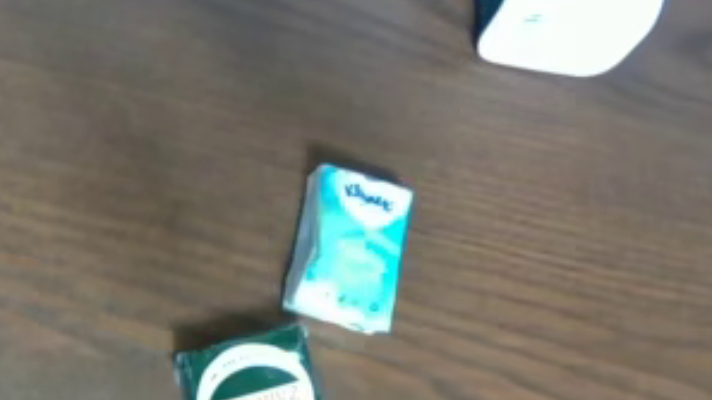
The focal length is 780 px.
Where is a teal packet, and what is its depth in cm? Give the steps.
Position in the image: (351, 238)
Edges: (335, 321), (367, 176)
Size in pixels = sqrt((367 - 335)^2 + (321 - 176)^2) = 148 px
Physical size: about 7.6 cm
Distance from the camera = focal length * physical size / size in pixels = 780 * 7.6 / 148 = 40.1 cm
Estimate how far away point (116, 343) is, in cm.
37.8
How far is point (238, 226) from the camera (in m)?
0.403
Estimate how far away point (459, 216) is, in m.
0.433
